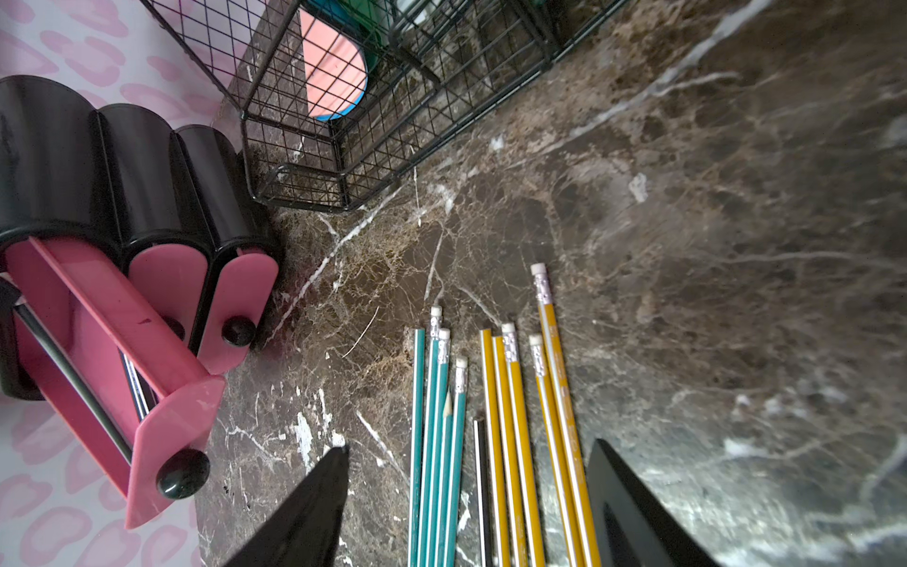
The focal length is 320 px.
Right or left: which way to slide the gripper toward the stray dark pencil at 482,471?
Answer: Right, that's it.
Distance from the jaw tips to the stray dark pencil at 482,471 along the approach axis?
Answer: The stray dark pencil at 482,471: 6.0 centimeters.
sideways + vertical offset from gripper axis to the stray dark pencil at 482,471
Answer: Shift 1.4 centimeters to the right and 8.7 centimeters down.
